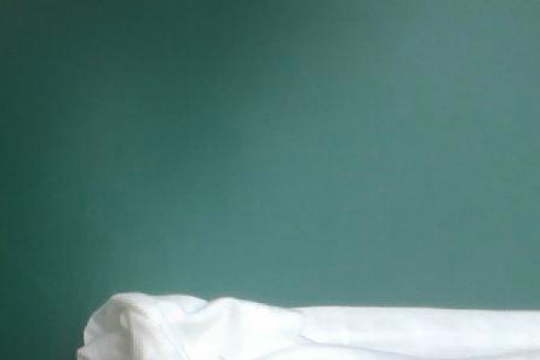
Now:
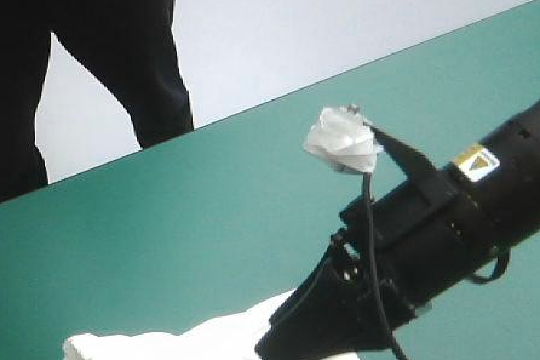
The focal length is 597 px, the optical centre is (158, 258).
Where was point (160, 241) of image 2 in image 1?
[319, 119]
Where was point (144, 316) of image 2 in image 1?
[259, 241]
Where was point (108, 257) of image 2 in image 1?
[222, 115]
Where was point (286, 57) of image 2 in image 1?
out of view
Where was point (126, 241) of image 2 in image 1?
[260, 99]
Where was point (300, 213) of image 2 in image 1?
out of view
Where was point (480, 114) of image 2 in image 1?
out of view
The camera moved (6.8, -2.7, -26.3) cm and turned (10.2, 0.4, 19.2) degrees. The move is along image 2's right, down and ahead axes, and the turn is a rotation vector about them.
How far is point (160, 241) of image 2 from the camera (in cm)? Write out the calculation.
Match in image 1: (319, 119)
Lens distortion: small
Corrected for the turn = (319, 119) rotated by (-10.2, -0.4, -19.2) degrees = (274, 183)
Parallax in x = 274 - 160 = 114 px
Pixels from centre = 274 - 158 = 116 px
Depth = (focal length · move right - pixels from centre · move ahead) / parallax = (597 · 6.8 - 116 · (-26.3)) / 114 = (4059.6 - (-3050.8)) / 114 = 7110.4 / 114 = 62.4 cm
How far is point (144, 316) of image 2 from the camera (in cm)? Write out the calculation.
Match in image 1: (259, 241)
Lens distortion: small
Corrected for the turn = (259, 241) rotated by (-10.2, -0.4, -19.2) degrees = (262, 314)
Parallax in x = 262 - 144 = 118 px
Pixels from centre = 262 - 158 = 104 px
Depth = (focal length · move right - pixels from centre · move ahead) / parallax = (597 · 6.8 - 104 · (-26.3)) / 118 = (4059.6 - (-2735.2)) / 118 = 6794.8 / 118 = 57.6 cm
